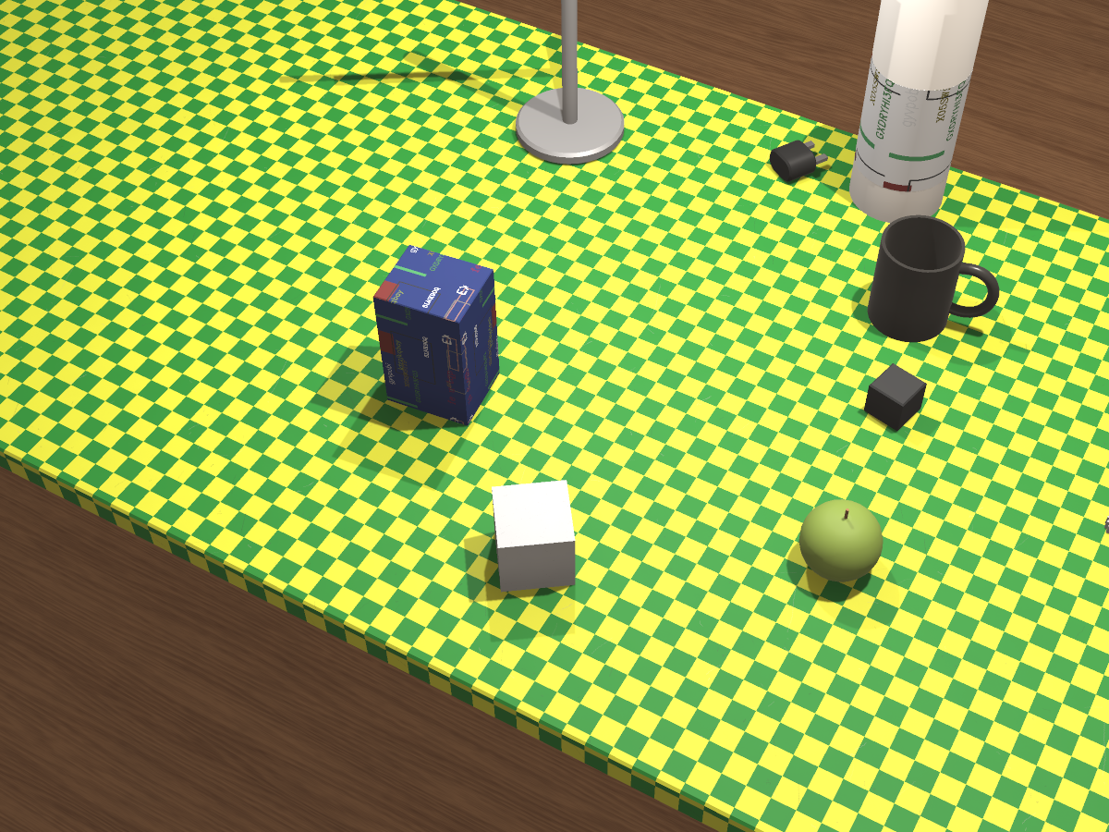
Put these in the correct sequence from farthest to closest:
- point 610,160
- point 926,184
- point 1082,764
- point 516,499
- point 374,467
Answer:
point 610,160
point 926,184
point 374,467
point 516,499
point 1082,764

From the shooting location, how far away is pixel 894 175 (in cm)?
143.1

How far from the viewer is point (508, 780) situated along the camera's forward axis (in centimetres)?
189.5

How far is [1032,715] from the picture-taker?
3.729 feet

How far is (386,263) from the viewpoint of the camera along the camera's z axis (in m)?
1.448

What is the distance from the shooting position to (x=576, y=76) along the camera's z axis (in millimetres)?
1511

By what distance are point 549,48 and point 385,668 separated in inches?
32.00

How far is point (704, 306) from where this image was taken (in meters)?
1.407

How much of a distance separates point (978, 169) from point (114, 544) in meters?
1.495

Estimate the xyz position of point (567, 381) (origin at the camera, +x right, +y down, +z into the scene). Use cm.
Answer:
(1.1, -3.0, 135.1)

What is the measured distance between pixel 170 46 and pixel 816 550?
0.915 meters

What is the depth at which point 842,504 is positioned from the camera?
1192 mm

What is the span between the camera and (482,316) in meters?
1.272

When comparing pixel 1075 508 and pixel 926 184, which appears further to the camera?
pixel 926 184

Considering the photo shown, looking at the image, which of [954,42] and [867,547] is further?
[954,42]

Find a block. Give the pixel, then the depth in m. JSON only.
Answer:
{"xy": [895, 397], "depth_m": 1.289}

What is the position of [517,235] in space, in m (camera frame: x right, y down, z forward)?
(-0.034, -0.169, 1.469)

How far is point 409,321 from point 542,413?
0.493ft

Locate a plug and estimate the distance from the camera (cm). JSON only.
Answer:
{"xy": [795, 160], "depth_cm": 149.6}
